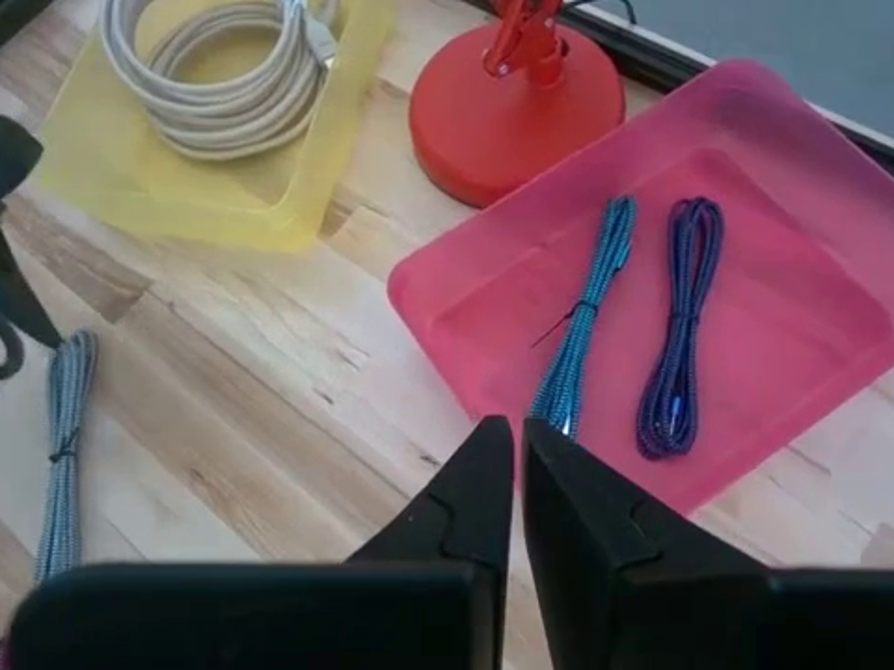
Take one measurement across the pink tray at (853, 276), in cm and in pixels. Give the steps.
True size ≈ 19.5 cm
Edge pixels: (594, 144), (796, 434)
Apparent size = √((796 - 594)² + (434 - 144)²) = 353 px
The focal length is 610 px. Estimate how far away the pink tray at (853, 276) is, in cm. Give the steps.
Depth = focal length × true size / apparent size = 610 × 19.5 / 353 = 33.7 cm
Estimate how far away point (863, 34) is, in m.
1.428
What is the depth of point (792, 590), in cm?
3.5
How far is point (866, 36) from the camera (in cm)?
142.3
